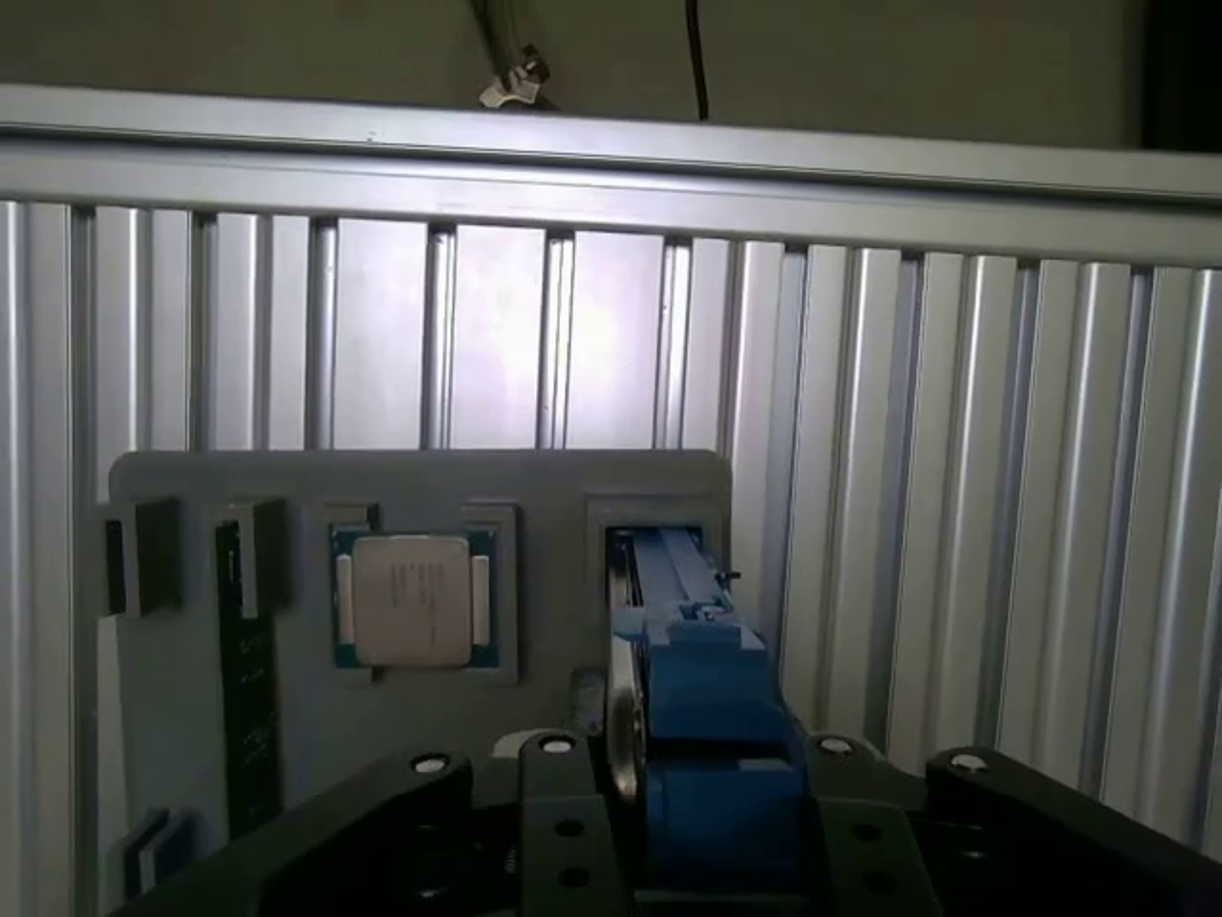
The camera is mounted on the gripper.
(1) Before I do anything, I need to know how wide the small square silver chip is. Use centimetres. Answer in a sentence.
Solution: The small square silver chip has a width of 3.6 centimeters.
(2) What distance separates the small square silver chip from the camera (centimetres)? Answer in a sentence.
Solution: The distance from the camera to the small square silver chip comes out to 23.5 centimeters.
